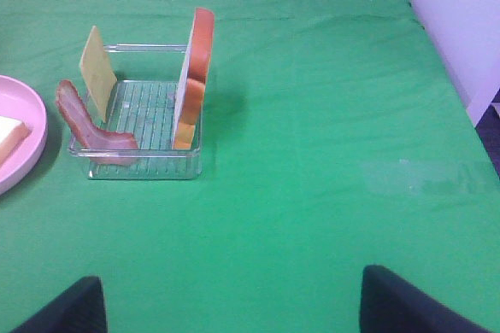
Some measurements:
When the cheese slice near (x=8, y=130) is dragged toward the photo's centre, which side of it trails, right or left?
left
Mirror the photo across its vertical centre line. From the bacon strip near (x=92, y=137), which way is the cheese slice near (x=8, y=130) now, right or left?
right
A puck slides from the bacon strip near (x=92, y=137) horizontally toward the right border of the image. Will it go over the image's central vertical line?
yes
